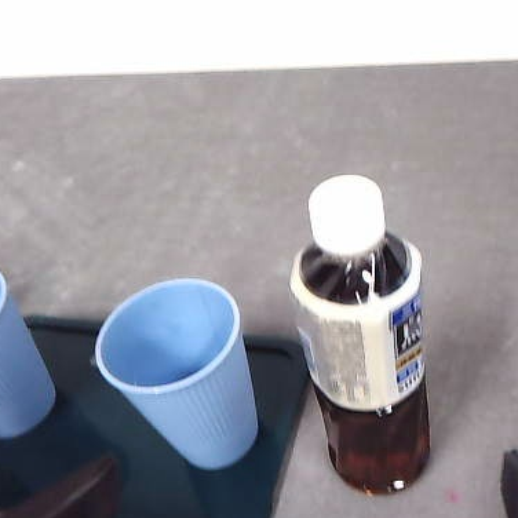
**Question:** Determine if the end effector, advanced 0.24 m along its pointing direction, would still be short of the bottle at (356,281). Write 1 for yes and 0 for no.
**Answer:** 0

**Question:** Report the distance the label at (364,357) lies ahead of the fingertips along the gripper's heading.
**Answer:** 0.153 m

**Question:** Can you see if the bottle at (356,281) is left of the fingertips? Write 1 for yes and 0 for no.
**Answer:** 0

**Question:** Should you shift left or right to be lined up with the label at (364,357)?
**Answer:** Right

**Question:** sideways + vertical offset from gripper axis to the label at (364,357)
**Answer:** 0.024 m right, 0.044 m down

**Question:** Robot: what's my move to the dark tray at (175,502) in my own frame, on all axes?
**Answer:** 0.086 m left, 0.177 m down, 0.224 m forward

